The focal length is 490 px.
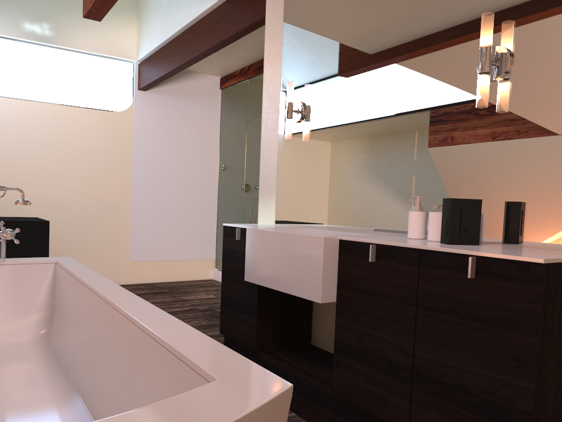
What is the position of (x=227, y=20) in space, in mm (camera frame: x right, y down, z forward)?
(-405, -1591, 3682)

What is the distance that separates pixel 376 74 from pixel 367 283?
1.07 meters

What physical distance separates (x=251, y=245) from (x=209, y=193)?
148 inches

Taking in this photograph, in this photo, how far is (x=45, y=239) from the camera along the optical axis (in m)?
4.02

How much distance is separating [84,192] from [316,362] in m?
3.79

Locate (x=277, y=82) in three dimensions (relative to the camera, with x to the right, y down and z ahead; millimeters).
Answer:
(-22, -927, 3053)

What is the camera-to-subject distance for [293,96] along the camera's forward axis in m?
2.87

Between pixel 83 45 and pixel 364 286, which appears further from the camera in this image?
pixel 83 45

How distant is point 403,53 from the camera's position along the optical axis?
2.17m

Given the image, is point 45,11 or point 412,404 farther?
point 45,11

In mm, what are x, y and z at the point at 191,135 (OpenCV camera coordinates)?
(-1074, -1143, 5856)

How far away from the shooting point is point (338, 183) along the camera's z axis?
8.25 feet

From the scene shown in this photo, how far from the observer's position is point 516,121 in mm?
1719

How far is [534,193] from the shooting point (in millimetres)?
1658

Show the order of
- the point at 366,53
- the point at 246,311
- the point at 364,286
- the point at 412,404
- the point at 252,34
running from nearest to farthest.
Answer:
the point at 412,404
the point at 364,286
the point at 366,53
the point at 246,311
the point at 252,34

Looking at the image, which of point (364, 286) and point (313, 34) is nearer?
point (364, 286)

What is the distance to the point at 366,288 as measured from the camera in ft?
6.00

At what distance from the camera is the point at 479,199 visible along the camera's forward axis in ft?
5.54

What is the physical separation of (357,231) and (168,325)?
136 cm

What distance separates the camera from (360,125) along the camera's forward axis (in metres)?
2.39

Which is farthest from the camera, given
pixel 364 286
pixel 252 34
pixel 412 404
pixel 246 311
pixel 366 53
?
pixel 252 34

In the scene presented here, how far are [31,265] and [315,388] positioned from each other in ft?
4.85

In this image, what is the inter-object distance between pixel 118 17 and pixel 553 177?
16.8 feet
